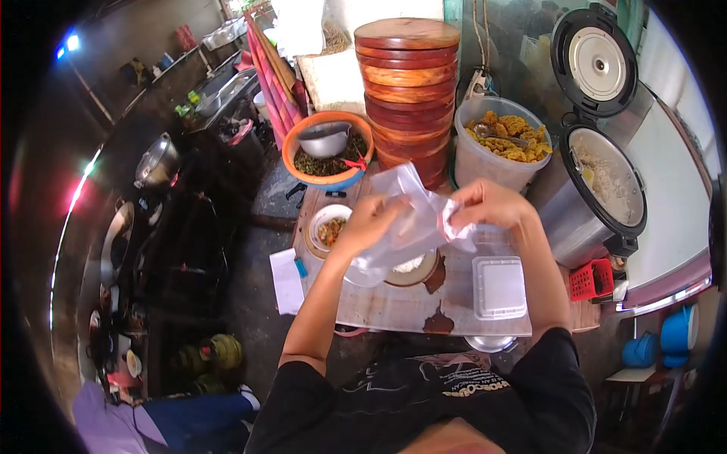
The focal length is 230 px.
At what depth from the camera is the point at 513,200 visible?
0.285 m

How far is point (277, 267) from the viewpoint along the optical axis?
750 mm

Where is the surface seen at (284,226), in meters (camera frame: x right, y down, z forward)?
(-0.689, -0.047, 1.774)

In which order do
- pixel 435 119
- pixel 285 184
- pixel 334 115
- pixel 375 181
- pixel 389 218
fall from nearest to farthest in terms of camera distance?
1. pixel 389 218
2. pixel 375 181
3. pixel 435 119
4. pixel 334 115
5. pixel 285 184

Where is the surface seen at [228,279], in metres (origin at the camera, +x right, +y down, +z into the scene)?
(-1.066, 0.355, 1.487)

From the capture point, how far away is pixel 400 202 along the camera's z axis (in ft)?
1.126

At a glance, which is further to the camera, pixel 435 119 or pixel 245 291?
pixel 245 291

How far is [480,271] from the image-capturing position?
1.963ft

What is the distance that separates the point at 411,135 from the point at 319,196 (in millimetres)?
436

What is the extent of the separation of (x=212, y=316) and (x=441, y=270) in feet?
5.511

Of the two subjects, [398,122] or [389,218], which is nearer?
[389,218]

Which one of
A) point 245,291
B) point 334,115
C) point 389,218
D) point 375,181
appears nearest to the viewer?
point 389,218

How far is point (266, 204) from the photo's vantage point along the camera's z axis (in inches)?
70.05

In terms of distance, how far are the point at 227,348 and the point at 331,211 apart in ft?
4.024

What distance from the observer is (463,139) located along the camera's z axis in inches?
21.97

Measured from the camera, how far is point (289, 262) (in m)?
0.754

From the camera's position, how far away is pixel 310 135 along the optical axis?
0.798m

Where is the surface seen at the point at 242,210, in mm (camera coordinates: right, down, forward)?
(-1067, -177, 1736)

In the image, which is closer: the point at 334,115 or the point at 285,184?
the point at 334,115

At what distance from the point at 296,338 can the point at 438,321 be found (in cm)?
43.5

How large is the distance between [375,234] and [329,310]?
0.141 m

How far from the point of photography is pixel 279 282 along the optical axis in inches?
29.00

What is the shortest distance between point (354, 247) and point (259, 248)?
1602 millimetres
